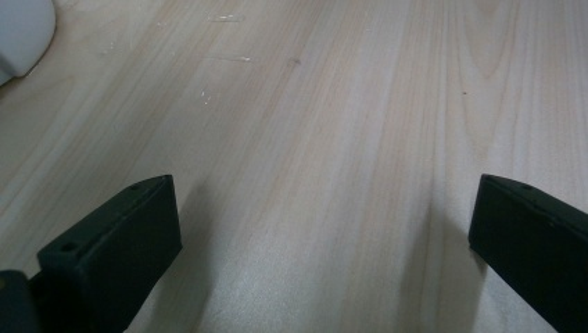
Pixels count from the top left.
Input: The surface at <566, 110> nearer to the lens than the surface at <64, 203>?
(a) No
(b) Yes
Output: (a)
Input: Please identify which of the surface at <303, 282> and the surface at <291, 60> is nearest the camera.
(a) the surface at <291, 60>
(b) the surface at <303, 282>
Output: (b)
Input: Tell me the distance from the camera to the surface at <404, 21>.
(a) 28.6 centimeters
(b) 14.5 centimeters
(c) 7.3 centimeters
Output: (b)
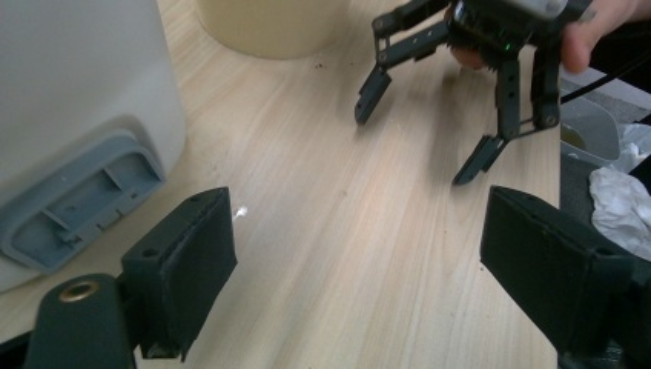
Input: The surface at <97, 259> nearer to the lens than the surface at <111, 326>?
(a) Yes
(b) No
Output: (b)
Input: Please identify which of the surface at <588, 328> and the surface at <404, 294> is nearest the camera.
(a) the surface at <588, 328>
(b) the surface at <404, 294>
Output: (a)
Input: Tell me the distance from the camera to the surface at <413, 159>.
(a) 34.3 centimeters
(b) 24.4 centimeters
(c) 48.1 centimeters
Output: (b)
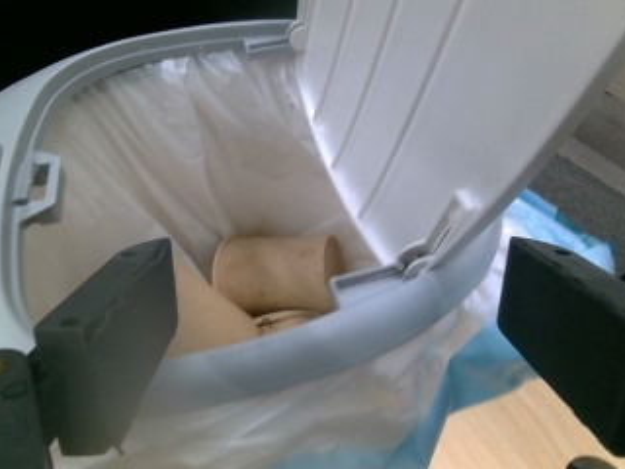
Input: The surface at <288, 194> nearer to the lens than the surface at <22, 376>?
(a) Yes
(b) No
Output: (b)
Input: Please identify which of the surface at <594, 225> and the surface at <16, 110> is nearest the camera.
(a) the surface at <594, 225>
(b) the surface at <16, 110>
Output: (b)
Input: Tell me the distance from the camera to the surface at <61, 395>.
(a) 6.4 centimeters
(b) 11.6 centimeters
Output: (a)
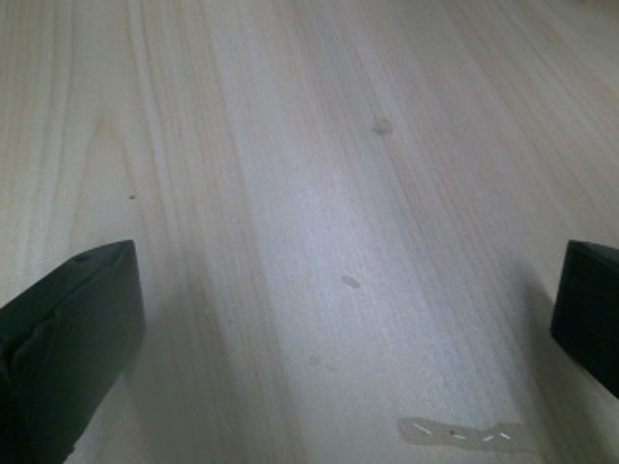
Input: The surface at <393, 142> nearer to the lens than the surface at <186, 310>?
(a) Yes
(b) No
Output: (b)
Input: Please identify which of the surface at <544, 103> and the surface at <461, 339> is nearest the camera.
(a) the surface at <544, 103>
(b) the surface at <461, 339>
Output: (b)
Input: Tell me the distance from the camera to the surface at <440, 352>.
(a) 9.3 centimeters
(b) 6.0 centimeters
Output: (a)
